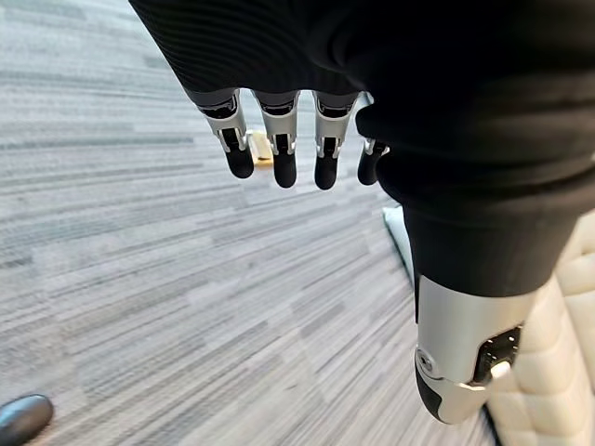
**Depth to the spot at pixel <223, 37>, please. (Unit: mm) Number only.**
72

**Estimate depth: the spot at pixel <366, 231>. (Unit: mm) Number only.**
1135

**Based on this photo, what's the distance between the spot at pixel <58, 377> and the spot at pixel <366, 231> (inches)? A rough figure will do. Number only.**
38

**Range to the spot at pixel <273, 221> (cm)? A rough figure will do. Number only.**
85

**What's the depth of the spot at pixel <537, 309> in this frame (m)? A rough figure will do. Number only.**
1.15

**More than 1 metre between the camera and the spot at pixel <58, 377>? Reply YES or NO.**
NO.

